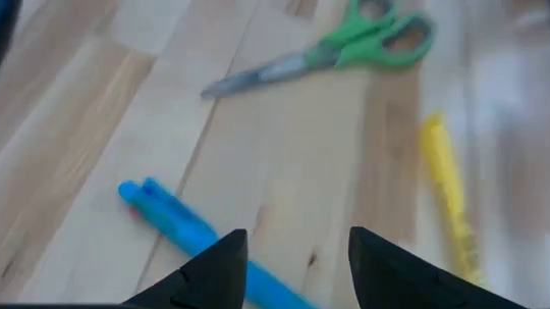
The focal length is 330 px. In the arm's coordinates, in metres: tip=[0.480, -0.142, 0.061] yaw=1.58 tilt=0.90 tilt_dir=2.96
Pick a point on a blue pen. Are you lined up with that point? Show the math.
Blue pen: pixel (160, 207)
Where the gripper would land, going straight down: (268, 280)
Offset right in the image ≈ -0.053 m
Offset up in the image ≈ 0.030 m
Image right, in the arm's axes = (cos(yaw), sin(yaw)) = (cos(1.58), sin(1.58)) = (-0.009, 1.000)
Image up, in the arm's axes = (-sin(yaw), cos(yaw)) = (-1.000, -0.009)
Move = offset right × image right + offset up × image up = -0.053 × (-0.009, 1.000) + 0.030 × (-1.000, -0.009) = (-0.030, -0.053) m
Target = tip + move = (0.480, -0.142) + (-0.030, -0.053) = (0.450, -0.195) m
Distance to move = √((-0.030)² + (-0.053)²) = 0.061 m
Lined up (within 0.02 m)? 0.061 ≥ 0.02, so no
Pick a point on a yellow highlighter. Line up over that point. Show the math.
Yellow highlighter: pixel (436, 142)
Where the gripper would land, going straight down: (268, 280)
Offset right in the image ≈ 0.107 m
Offset up in the image ≈ 0.092 m
Image right, in the arm's axes = (cos(yaw), sin(yaw)) = (cos(1.58), sin(1.58)) = (-0.009, 1.000)
Image up, in the arm's axes = (-sin(yaw), cos(yaw)) = (-1.000, -0.009)
Move = offset right × image right + offset up × image up = 0.107 × (-0.009, 1.000) + 0.092 × (-1.000, -0.009) = (-0.093, 0.106) m
Target = tip + move = (0.480, -0.142) + (-0.093, 0.106) = (0.387, -0.036) m
Distance to move = √((-0.093)² + 0.106²) = 0.141 m
Lined up already (within 0.02 m)? 0.141 ≥ 0.02, so no
